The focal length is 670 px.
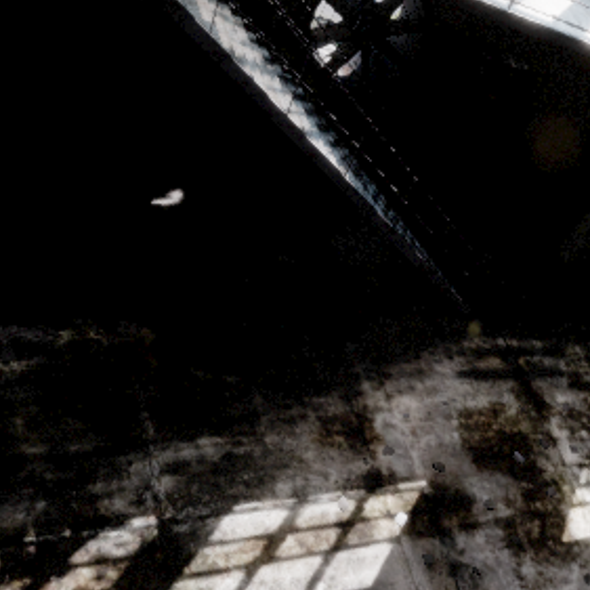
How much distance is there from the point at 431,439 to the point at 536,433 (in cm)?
201

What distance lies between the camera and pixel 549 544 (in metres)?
8.49

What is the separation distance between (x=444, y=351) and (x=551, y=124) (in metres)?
6.50

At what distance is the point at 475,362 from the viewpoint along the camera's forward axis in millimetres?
10484

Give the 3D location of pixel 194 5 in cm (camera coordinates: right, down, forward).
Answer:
(-75, -237, 649)

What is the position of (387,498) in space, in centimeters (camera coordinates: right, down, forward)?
(116, 260, 823)

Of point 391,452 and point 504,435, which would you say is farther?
point 504,435

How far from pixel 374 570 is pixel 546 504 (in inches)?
122

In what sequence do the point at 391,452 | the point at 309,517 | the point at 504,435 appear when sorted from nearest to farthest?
the point at 309,517 < the point at 391,452 < the point at 504,435

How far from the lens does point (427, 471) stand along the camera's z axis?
8.71 m

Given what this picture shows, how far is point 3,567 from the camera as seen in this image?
21.4 ft

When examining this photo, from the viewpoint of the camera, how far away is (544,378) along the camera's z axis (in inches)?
425

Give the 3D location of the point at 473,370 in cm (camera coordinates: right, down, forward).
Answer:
(284, 120, 1034)

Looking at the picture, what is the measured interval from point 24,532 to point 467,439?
561 centimetres

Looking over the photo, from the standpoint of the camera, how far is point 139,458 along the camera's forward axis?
765 centimetres

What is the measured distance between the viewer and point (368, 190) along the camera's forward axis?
8596 millimetres

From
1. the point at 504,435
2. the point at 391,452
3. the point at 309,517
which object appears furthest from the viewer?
the point at 504,435

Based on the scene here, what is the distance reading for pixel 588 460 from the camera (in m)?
9.84

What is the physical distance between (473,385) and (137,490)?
5.23 meters

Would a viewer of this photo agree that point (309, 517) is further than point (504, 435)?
No

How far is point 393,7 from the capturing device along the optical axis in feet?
37.7

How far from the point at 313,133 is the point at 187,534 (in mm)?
4539
